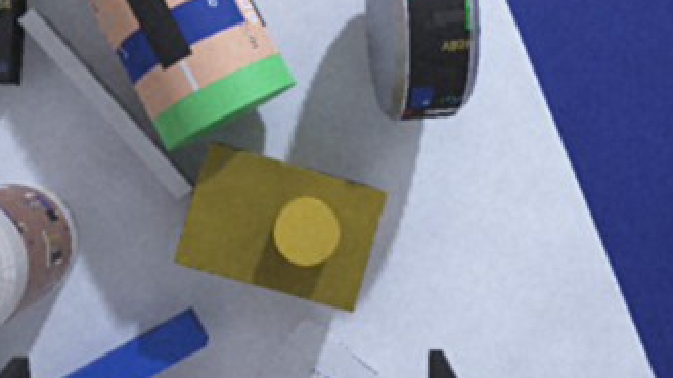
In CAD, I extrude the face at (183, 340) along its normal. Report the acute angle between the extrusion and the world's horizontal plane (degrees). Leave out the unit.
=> 90
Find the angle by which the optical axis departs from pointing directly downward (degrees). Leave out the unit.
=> 6
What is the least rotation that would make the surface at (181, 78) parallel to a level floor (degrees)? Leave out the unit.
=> 19
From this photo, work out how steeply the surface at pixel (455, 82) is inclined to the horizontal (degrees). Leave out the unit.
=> 44
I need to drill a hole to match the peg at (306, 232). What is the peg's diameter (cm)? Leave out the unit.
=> 3
